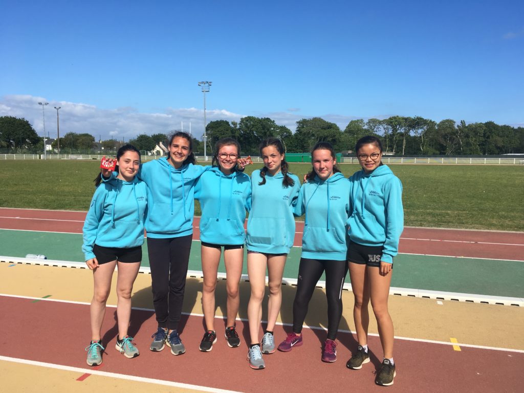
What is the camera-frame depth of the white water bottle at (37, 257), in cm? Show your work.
Edges: (25, 256), (46, 257)
Actual span across the view ≈ 33.7 cm
Span in the image = √((46 − 25)² + (257 − 256)²) = 21 px
Focal length ≈ 400 px
Distance from the camera = focal length × actual span ÷ span in the image = 400 × 33.7 ÷ 21 = 641.9 cm
